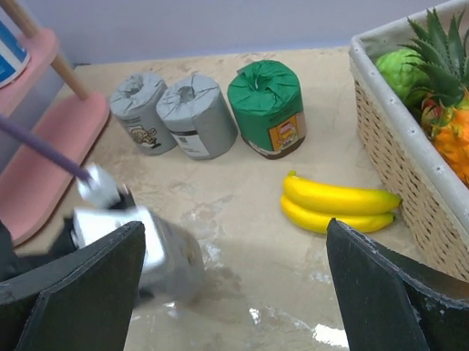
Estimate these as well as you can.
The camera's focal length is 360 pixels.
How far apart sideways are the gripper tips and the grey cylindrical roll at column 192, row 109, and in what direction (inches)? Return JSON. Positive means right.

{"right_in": -2.7}

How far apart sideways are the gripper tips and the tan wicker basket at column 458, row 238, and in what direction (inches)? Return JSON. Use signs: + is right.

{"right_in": 8.1}

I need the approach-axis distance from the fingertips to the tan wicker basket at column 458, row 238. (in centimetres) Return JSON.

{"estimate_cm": 9.2}

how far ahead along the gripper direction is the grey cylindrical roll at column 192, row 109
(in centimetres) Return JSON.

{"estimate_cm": 36.7}

